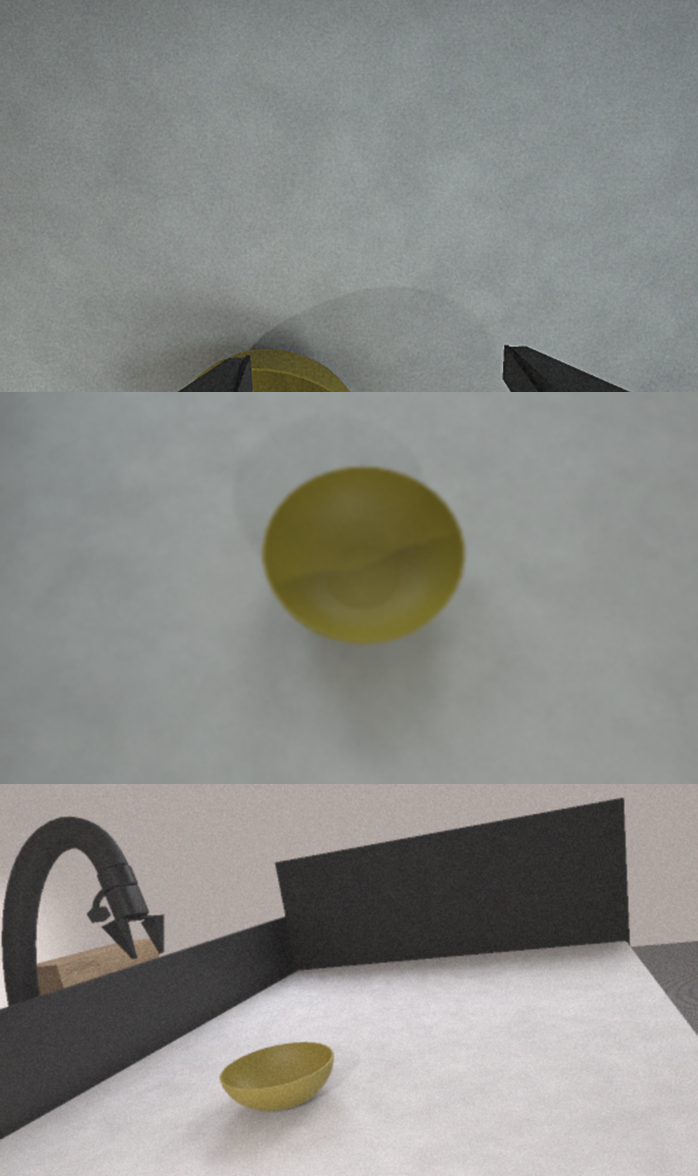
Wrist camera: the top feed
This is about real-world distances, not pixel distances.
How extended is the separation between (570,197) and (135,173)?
0.388m

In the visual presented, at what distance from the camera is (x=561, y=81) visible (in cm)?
33.6

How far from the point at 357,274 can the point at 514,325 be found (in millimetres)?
173

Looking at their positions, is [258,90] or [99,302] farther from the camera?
[99,302]

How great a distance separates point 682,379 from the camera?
0.467 meters

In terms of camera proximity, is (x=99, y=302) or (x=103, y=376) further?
(x=103, y=376)

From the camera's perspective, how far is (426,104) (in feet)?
1.141

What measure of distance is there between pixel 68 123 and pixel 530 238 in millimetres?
423

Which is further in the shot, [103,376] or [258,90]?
[103,376]

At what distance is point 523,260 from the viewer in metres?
0.409

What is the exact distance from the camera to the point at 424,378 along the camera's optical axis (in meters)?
0.481

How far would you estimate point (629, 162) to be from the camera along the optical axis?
36.3cm

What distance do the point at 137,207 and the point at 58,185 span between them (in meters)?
0.073

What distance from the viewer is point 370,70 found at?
33.7cm

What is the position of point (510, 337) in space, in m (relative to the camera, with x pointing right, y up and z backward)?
(0.169, -0.149, -0.451)

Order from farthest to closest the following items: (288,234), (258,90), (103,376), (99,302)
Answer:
(103,376) > (99,302) > (288,234) > (258,90)

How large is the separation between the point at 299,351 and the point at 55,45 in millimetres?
365

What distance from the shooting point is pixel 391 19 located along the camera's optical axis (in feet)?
1.053

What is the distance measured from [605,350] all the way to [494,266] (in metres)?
0.165

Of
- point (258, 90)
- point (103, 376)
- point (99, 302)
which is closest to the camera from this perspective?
point (258, 90)

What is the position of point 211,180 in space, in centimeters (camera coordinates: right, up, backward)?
(-12.4, 1.4, -38.5)

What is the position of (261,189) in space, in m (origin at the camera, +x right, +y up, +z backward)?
(-0.079, 0.006, -0.387)

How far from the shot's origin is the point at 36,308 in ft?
1.505
